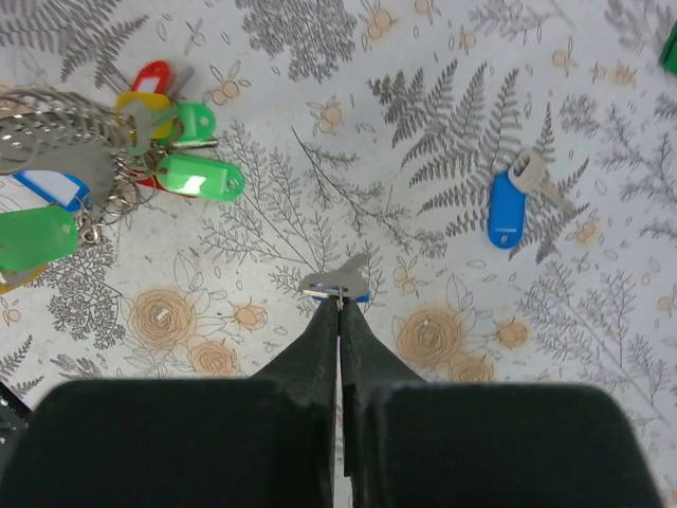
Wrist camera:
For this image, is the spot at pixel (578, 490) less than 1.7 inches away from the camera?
yes
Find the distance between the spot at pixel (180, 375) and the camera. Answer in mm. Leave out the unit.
267
